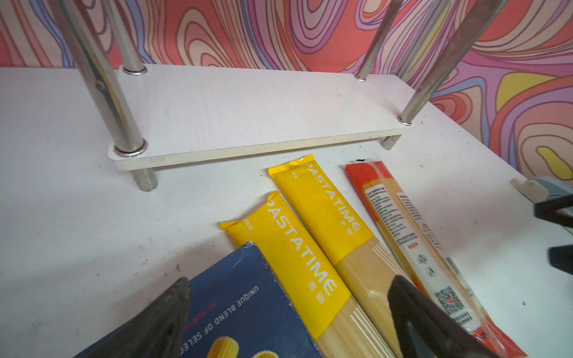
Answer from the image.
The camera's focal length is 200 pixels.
The spot at pixel column 285, row 120 lies at roughly 0.317 meters from the camera.
The spot at pixel column 128, row 215 lies at roughly 0.241 meters from the camera.
The spot at pixel column 483, row 212 lies at roughly 0.392 meters from the camera.
The spot at pixel column 164, row 42 lies at roughly 0.438 meters from the camera.
